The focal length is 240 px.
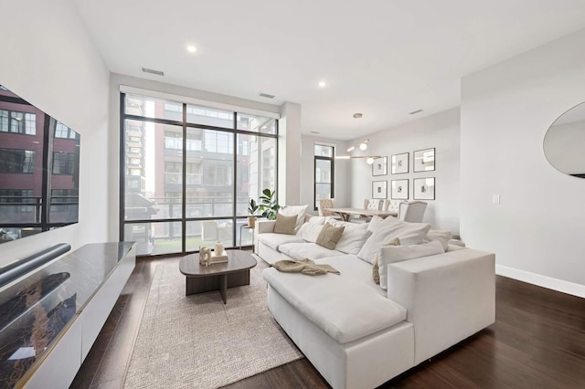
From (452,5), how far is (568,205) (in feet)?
8.82

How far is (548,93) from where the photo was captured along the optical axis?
2.98 m

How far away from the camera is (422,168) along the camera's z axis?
6.09 meters

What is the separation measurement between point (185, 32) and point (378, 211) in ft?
17.1

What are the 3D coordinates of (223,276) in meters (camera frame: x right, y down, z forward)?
(-0.76, 0.90, 2.60)

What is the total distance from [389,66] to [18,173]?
14.0 ft

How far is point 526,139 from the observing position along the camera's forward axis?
10.3 feet

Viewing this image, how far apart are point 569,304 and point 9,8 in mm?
5484

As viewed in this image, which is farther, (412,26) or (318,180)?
(318,180)

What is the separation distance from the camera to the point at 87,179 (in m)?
2.93

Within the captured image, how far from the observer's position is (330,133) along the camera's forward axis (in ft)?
25.2

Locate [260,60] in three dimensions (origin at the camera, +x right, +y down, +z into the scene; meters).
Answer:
(-0.47, -1.99, 3.51)

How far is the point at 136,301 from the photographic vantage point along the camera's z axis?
8.50 ft

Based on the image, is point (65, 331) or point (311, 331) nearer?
point (65, 331)

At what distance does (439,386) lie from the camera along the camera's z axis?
1458mm

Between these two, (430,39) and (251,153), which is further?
(251,153)

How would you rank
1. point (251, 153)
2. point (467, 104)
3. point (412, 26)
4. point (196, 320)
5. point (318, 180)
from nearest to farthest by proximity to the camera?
point (196, 320) < point (412, 26) < point (467, 104) < point (251, 153) < point (318, 180)

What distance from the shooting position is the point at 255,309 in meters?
2.43

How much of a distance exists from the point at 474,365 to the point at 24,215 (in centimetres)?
326

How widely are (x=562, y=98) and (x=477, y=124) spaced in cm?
91

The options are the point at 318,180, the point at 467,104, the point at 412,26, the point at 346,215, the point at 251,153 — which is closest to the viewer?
the point at 412,26

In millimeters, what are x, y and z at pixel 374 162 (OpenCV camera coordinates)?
(2589, -1027, 7480)

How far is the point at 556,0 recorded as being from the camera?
234 centimetres
